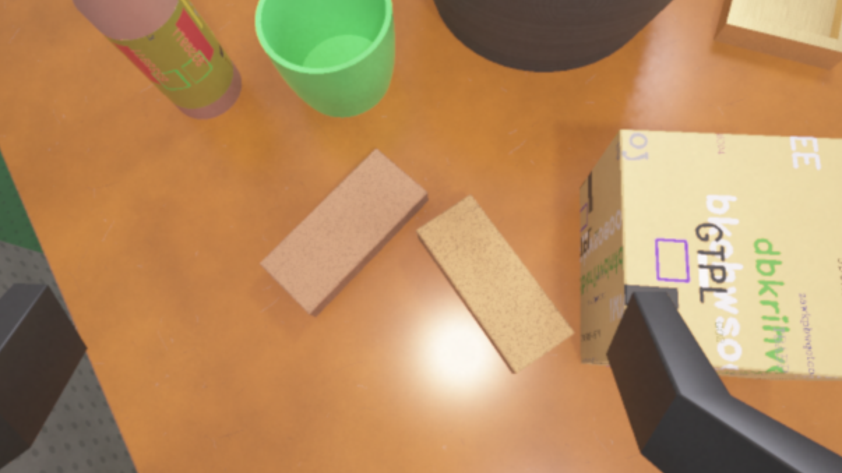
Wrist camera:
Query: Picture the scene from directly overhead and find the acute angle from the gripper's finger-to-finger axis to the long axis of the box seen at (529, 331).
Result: about 56°
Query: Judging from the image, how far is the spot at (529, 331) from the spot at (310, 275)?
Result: about 13 centimetres
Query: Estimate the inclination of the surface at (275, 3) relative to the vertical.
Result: about 1°
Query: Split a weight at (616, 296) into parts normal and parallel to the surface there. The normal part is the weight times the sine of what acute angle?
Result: about 0°
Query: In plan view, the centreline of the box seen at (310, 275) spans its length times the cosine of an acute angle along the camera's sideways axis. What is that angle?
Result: about 47°
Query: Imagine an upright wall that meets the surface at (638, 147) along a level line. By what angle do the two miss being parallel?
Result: about 90°
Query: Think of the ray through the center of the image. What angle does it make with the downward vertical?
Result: about 15°
